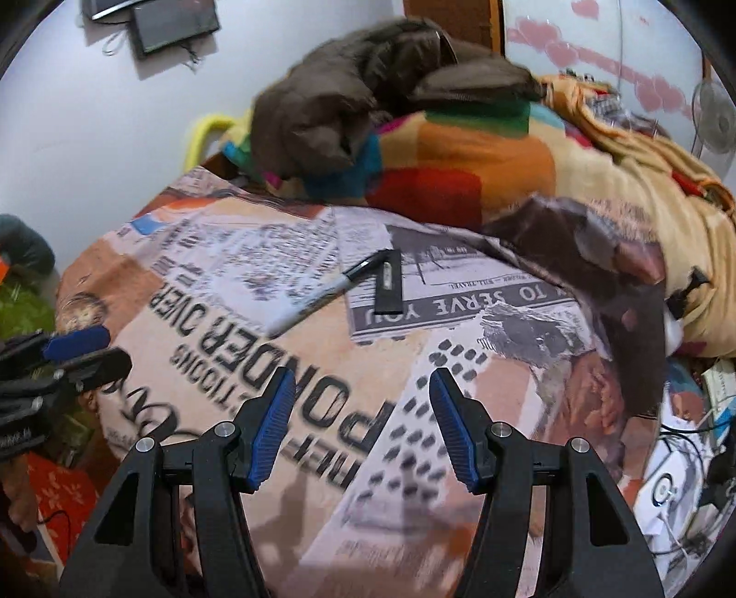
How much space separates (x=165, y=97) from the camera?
763mm

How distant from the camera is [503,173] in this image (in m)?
0.289

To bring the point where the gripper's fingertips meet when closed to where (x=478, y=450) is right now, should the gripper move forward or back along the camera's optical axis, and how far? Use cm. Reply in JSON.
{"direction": "back", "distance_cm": 6.2}

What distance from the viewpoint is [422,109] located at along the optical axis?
33.9 centimetres

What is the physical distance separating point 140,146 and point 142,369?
45.74 inches

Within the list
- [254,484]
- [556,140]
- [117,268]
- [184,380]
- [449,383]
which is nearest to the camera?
[254,484]

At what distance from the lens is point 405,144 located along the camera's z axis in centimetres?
33.8

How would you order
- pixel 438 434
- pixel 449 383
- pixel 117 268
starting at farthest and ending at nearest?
pixel 117 268, pixel 438 434, pixel 449 383

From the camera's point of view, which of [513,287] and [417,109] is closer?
[513,287]

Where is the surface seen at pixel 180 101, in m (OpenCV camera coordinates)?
(-0.804, -0.911, 0.831)

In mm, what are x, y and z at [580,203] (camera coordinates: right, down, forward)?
(259, -118, 241)

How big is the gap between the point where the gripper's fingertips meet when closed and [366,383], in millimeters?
75

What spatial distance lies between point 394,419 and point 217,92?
1525 millimetres

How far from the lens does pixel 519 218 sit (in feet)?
0.928

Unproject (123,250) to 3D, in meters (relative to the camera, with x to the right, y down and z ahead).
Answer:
(-0.434, -0.100, 0.382)

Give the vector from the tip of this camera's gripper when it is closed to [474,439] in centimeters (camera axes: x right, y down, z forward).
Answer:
(3.2, 0.3, -5.8)

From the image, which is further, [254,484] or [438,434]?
[438,434]

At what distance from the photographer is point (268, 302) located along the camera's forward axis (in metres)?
0.264

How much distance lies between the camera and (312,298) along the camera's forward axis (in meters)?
0.252

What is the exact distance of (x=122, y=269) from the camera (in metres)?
0.344

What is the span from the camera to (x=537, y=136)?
11.41 inches

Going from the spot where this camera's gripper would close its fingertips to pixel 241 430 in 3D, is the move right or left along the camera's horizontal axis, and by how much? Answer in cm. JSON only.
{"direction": "left", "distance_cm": 3.7}

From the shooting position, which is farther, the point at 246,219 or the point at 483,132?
the point at 246,219

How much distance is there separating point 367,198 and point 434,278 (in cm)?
21.4

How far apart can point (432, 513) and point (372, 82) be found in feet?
1.714

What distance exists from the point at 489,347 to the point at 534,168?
0.240 m

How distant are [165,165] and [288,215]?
1100mm
